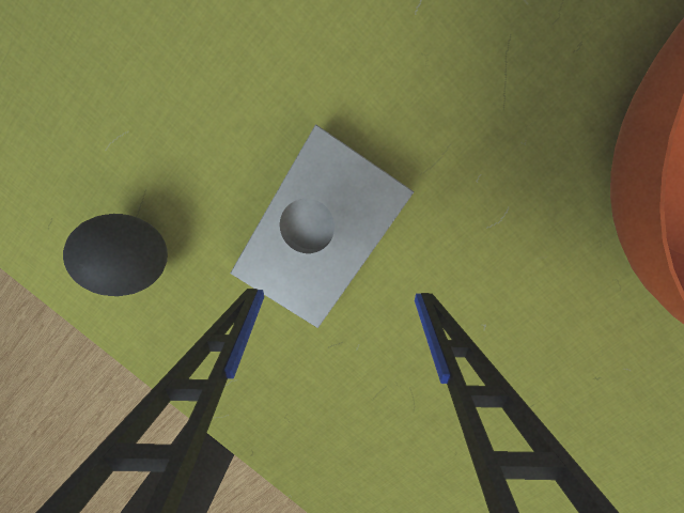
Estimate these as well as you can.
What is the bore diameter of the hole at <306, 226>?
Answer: 28 mm
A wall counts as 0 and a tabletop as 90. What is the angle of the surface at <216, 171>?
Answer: 90°
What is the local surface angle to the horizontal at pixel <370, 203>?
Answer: 0°
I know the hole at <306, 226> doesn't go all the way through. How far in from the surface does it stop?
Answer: 10 mm
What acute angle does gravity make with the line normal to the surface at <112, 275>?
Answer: 35°
